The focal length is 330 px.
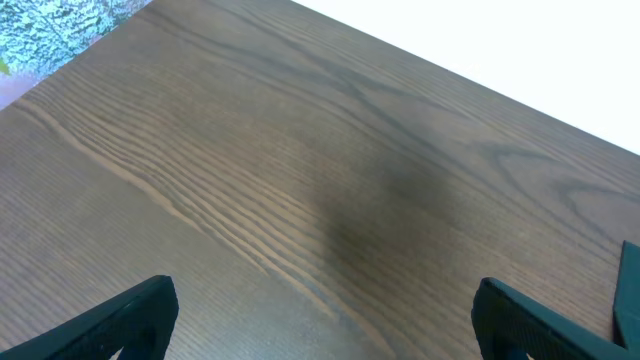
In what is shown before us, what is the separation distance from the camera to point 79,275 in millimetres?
304

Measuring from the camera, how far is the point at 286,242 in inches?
12.83

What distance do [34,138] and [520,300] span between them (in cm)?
48.3

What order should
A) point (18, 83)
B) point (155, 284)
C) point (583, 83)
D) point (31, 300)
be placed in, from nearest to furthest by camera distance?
point (155, 284)
point (31, 300)
point (583, 83)
point (18, 83)

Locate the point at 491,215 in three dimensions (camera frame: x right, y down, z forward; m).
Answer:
(0.182, 0.038, 0.348)

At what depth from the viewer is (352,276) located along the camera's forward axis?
0.314 meters

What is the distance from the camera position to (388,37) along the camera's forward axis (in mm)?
456

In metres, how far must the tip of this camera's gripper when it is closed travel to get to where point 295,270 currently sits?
0.227

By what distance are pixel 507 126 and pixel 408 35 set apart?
0.176 metres

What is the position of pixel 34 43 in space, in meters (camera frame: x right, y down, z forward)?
(-0.362, -0.172, 0.405)

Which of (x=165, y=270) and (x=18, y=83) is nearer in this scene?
(x=165, y=270)

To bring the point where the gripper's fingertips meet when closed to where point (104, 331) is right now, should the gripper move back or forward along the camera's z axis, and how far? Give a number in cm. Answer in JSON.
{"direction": "back", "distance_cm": 2.9}

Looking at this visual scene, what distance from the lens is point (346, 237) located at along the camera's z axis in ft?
1.084

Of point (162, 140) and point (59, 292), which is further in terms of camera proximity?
point (162, 140)

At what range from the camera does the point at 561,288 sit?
31.6cm

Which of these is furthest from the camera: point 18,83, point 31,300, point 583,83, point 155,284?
point 18,83

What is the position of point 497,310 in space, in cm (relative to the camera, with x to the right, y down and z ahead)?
(4.5, 3.3, 8.3)

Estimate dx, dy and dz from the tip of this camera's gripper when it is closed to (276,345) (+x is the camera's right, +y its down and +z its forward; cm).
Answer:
(-4.0, 11.2, 18.9)

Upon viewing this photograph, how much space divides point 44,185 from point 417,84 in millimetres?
450

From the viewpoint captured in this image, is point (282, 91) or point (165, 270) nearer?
point (165, 270)

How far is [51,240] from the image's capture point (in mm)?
318

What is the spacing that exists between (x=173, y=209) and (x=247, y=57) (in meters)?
0.226

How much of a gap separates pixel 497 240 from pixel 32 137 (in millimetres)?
528

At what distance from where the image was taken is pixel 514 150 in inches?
15.20

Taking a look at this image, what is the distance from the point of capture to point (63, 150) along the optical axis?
14.30 inches

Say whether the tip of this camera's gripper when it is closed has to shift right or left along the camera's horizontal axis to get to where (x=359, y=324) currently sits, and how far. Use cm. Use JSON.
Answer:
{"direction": "right", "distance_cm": 3.5}

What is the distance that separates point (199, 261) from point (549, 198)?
0.381 meters
